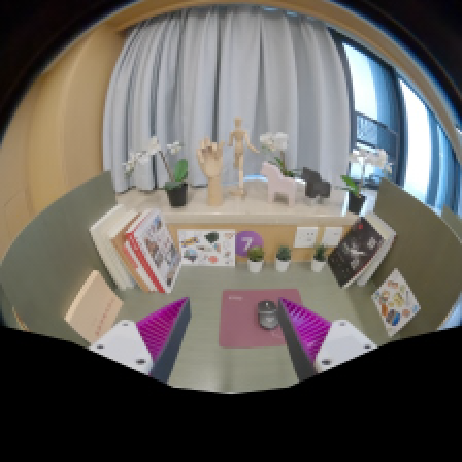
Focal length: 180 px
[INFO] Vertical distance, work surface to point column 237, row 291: 0 mm.
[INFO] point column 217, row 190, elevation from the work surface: 274 mm.
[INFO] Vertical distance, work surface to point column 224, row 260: 25 mm.
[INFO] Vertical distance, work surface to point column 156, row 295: 0 mm.
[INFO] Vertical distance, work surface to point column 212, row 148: 426 mm.
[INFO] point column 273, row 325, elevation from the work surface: 24 mm.
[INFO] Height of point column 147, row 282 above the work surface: 51 mm.
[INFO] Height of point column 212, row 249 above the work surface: 71 mm.
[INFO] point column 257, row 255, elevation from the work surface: 72 mm.
